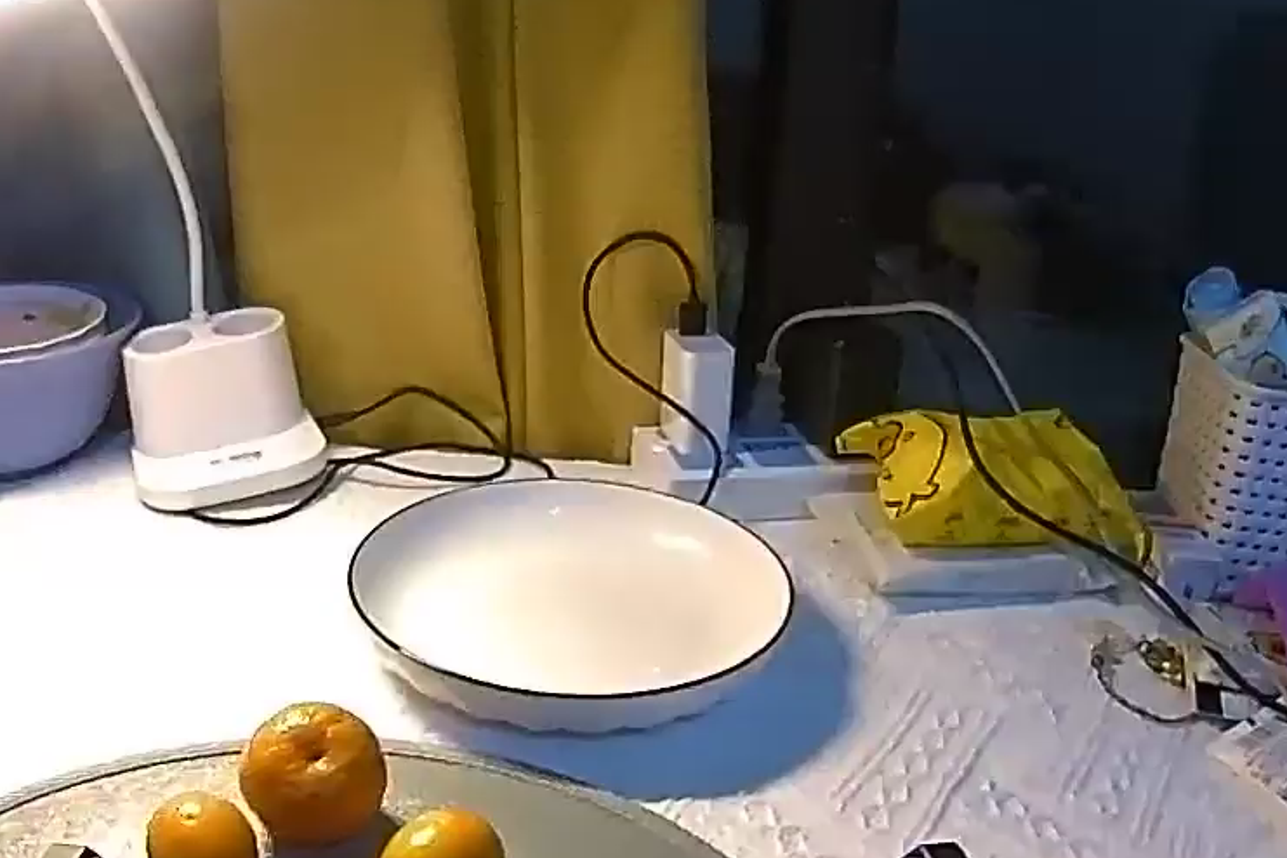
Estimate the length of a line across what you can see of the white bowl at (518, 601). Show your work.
Actual span ≈ 17.2 cm
Opposite edges: (352, 597), (789, 614)
Apparent span = √((789 − 352)² + (614 − 597)²) = 437 px
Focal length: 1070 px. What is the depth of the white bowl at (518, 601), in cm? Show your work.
Distance from the camera = focal length × actual span / apparent span = 1070 × 17.2 / 437 = 42.1 cm
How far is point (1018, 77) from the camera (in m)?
0.541
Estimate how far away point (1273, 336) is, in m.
0.422
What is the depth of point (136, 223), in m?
0.541
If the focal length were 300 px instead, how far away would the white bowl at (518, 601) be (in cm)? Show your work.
Distance from the camera = focal length × actual span / apparent span = 300 × 17.2 / 437 = 11.8 cm
